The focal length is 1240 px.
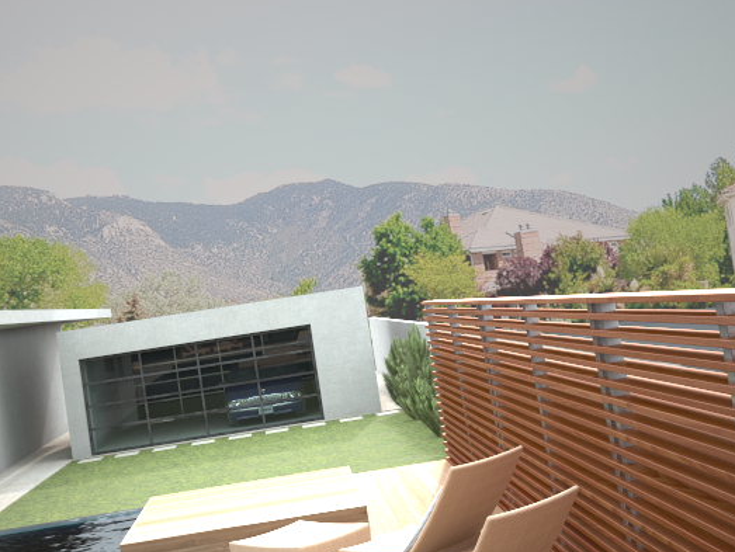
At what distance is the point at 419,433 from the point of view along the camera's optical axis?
22232 millimetres

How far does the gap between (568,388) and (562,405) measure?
0.65 meters

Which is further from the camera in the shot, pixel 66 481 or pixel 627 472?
pixel 66 481

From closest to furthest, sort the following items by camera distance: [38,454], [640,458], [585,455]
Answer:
[640,458] < [585,455] < [38,454]

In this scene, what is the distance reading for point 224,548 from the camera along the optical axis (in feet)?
33.1

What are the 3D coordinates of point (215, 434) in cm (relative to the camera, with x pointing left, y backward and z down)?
(334, -2736, 346)

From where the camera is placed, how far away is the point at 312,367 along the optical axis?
27588 mm

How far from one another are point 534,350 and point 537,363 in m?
0.09

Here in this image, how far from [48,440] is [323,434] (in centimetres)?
1085

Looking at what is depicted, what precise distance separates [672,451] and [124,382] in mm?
22800

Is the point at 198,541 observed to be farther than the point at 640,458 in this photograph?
Yes

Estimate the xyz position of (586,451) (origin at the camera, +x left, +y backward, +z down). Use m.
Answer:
(-1.22, -7.10, 0.98)

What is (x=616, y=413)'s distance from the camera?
253 inches

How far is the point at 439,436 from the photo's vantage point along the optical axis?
21281mm

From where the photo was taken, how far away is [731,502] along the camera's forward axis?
191 inches

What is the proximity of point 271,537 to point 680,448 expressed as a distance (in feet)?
14.3

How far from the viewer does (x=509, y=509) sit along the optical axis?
33.8ft

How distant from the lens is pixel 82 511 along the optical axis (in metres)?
18.5

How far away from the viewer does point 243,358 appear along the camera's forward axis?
27476mm

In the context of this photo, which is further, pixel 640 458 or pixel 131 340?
pixel 131 340

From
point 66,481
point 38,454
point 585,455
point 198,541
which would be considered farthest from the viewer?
point 38,454

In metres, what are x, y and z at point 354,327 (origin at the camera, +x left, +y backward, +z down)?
(0.29, -27.52, 1.13)

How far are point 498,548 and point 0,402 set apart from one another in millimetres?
23226
